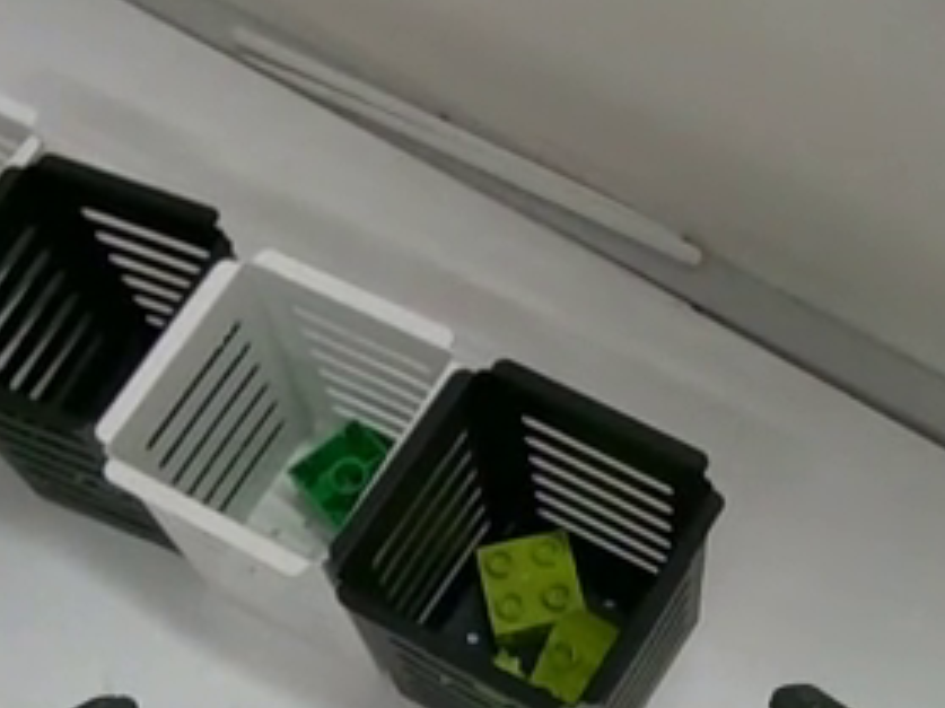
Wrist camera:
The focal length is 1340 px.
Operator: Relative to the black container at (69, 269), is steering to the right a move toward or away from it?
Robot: Away from.
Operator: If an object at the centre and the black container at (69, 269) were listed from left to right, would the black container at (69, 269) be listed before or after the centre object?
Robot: Before.
